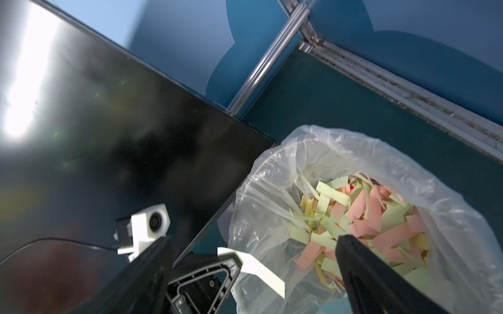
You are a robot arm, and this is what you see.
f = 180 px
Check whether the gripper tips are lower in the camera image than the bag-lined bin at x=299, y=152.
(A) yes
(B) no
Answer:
(A) yes
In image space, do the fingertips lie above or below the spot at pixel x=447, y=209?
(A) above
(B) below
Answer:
(B) below
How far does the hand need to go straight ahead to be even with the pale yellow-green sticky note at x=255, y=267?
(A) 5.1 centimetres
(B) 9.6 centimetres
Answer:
(A) 5.1 centimetres
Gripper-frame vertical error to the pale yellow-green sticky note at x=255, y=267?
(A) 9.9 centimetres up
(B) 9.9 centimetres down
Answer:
(B) 9.9 centimetres down
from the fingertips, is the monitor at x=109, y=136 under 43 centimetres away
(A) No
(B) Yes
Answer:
(B) Yes
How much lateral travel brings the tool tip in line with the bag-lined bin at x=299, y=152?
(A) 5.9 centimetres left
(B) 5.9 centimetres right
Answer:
(B) 5.9 centimetres right
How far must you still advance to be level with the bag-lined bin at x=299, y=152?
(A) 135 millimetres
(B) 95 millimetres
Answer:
(A) 135 millimetres
